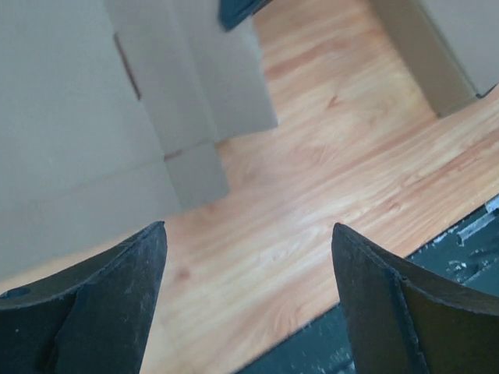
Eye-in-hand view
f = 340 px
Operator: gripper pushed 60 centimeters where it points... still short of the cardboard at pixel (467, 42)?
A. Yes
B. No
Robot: B. No
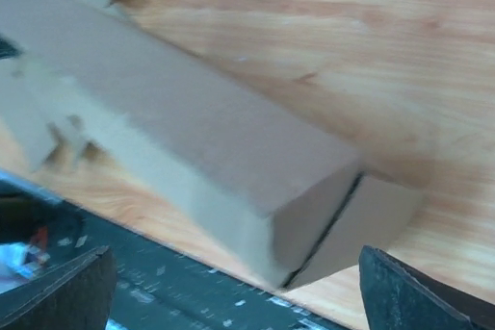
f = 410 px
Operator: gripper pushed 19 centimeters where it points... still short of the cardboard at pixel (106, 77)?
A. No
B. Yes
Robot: A. No
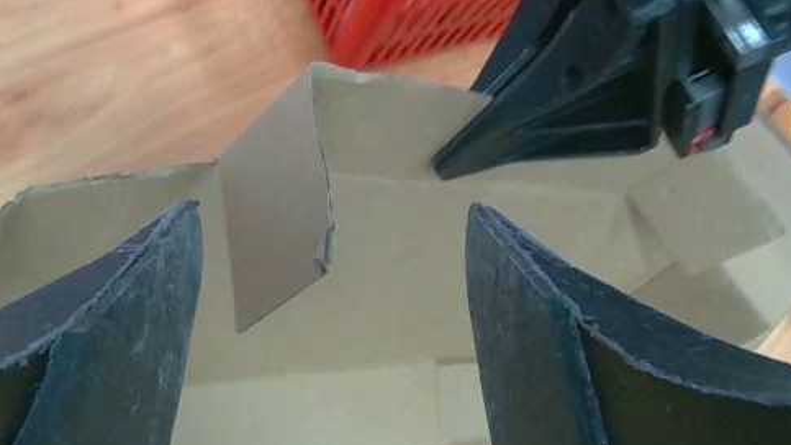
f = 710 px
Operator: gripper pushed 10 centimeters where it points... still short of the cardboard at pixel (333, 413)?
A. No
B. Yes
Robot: A. No
